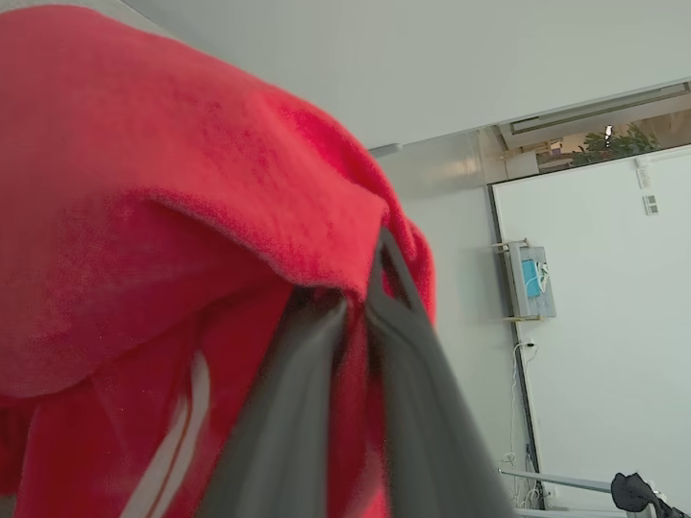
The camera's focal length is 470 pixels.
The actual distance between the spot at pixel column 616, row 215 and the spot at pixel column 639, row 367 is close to 0.97 metres.
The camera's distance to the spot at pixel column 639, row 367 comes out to 3.05 metres.
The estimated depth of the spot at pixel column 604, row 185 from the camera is 3.16 metres.
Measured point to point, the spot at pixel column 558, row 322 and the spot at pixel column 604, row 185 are 0.97 metres apart.
